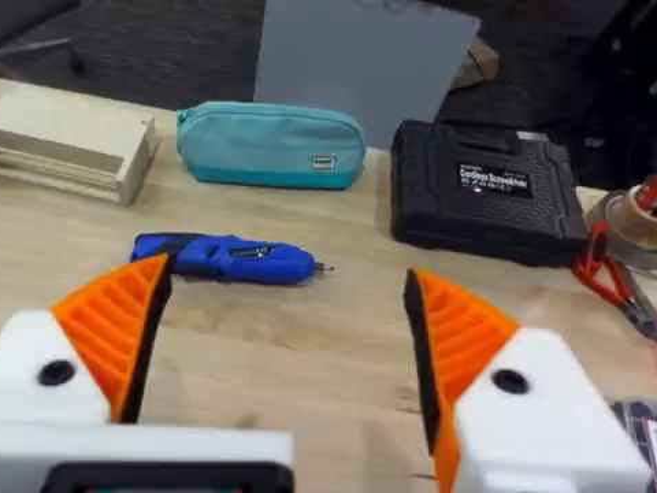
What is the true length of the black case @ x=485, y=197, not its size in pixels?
It measures roughly 22.4 cm.
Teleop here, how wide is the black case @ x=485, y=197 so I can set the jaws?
Close to 15.3 cm.
